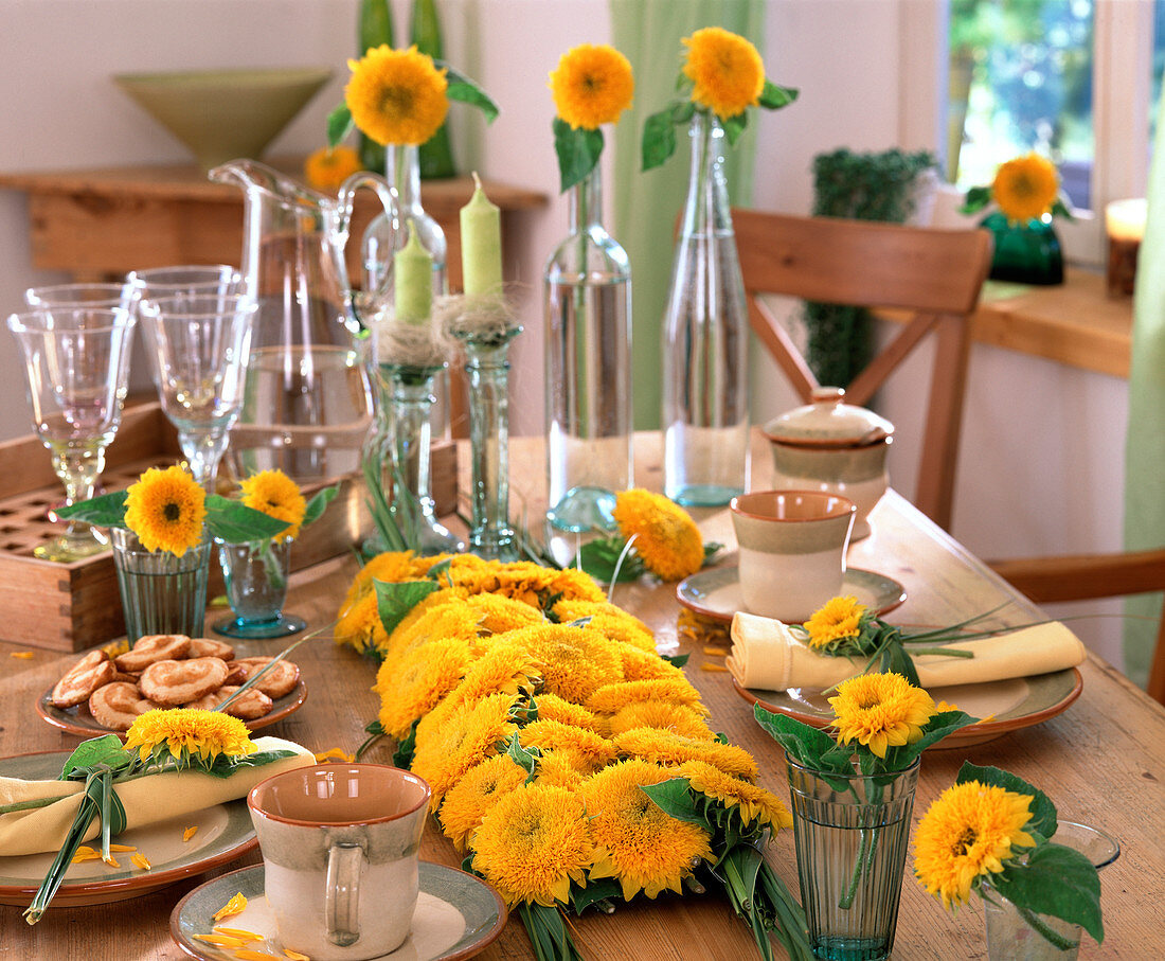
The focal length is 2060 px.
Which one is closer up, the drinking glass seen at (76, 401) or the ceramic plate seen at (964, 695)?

The ceramic plate

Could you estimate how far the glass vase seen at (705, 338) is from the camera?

About 5.4 ft

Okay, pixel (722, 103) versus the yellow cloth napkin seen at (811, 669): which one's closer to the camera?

The yellow cloth napkin seen at (811, 669)

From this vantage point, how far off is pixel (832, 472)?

About 5.2 ft

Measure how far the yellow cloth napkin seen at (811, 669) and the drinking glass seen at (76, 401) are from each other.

About 1.9 ft

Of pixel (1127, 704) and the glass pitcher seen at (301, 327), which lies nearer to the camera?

Pixel (1127, 704)

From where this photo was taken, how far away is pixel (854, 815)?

About 3.2 ft

